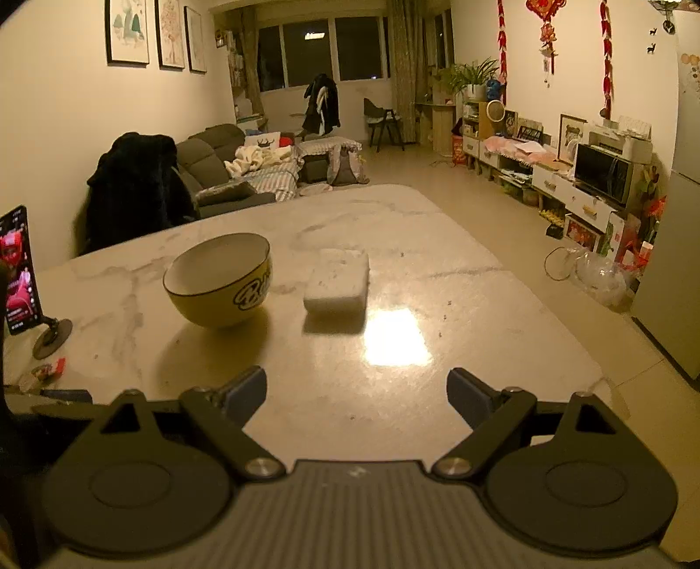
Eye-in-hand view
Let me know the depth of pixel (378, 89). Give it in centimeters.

396.0 centimeters

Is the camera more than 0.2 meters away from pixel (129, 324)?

yes

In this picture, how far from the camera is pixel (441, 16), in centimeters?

310.2 centimeters

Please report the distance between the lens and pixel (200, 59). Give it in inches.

82.0 inches

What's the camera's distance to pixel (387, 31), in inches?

137.3 inches

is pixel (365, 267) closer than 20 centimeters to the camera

no

